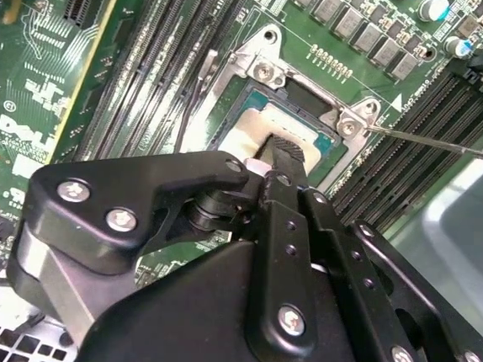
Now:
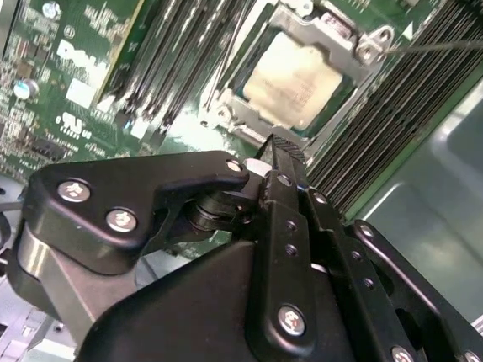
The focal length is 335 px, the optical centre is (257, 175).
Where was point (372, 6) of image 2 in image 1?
[355, 77]
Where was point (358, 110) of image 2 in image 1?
[340, 184]
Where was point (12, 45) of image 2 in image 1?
out of view
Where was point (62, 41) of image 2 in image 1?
[3, 116]
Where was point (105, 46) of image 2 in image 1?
[52, 120]
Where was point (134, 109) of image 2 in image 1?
hidden
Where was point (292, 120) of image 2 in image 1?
hidden
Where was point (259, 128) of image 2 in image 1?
hidden
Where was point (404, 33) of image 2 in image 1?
[392, 104]
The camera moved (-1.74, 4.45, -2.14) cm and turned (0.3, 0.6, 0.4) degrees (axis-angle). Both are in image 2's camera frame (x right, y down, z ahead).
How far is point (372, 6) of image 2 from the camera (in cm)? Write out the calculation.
Match in image 1: (355, 77)
Lens distortion: small
Corrected for the turn = (355, 77) rotated by (-0.3, -0.6, -0.4) degrees = (350, 79)
Shift in y = 79 - 6 = 73 px
Pixels from centre = 79 - 175 = -96 px
Depth = (focal length * move down - pixels from centre * move ahead) / shift = (335 * 4.45 - (-96) * (-2.14)) / 73 = (1490.75 - 205.44) / 73 = 1285.31 / 73 = 17.6 cm
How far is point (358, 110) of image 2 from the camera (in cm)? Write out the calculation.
Match in image 1: (340, 184)
Lens distortion: small
Corrected for the turn = (340, 184) rotated by (-0.3, -0.6, -0.4) degrees = (336, 185)
Shift in y = 185 - 110 = 75 px
Pixels from centre = 185 - 175 = 10 px
Depth = (focal length * move down - pixels from centre * move ahead) / shift = (335 * 4.45 - 10 * (-2.14)) / 75 = (1490.75 - (-21.4)) / 75 = 1512.15 / 75 = 20.2 cm
